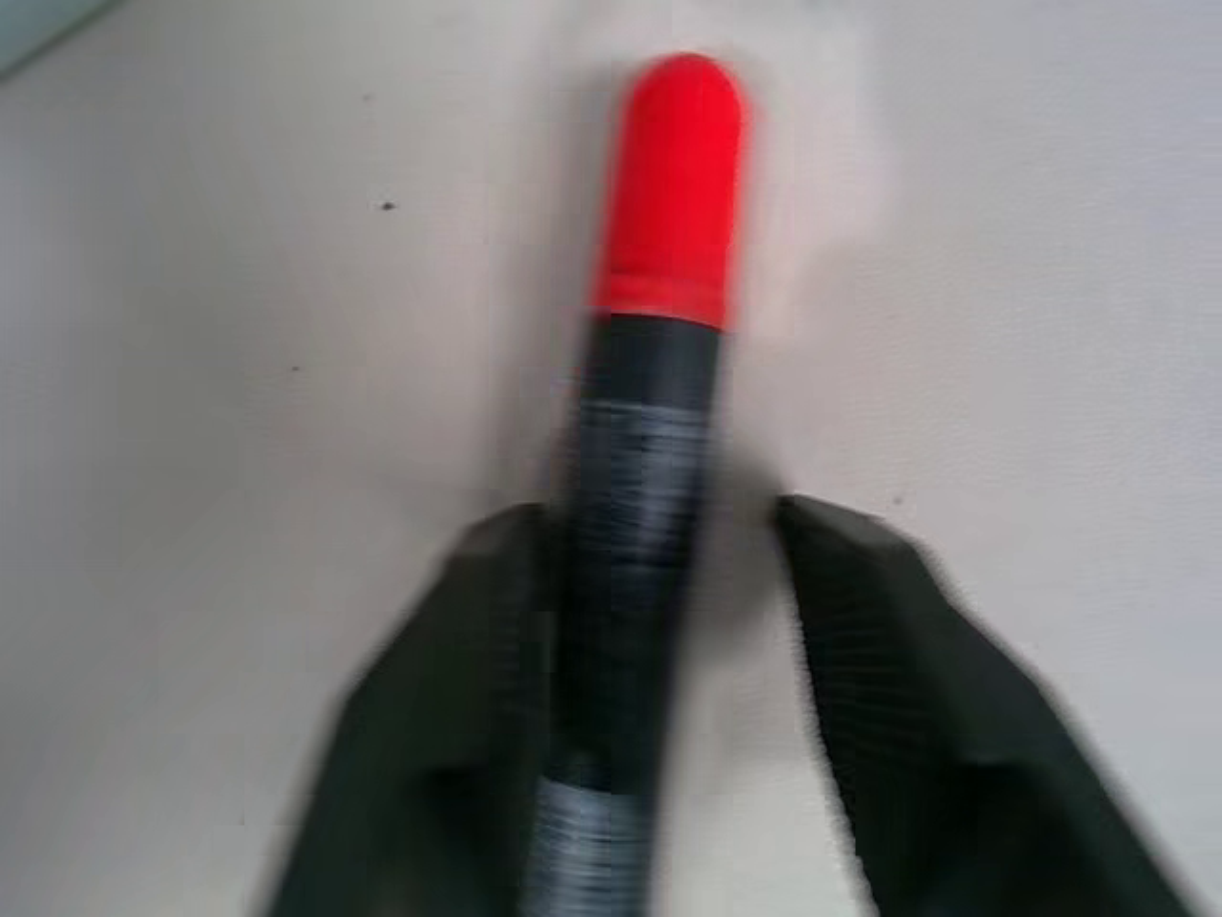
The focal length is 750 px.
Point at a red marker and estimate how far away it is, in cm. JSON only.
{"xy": [631, 514], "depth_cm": 8.7}
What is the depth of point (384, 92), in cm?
10.4
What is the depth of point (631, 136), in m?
0.092
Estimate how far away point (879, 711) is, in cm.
7.0
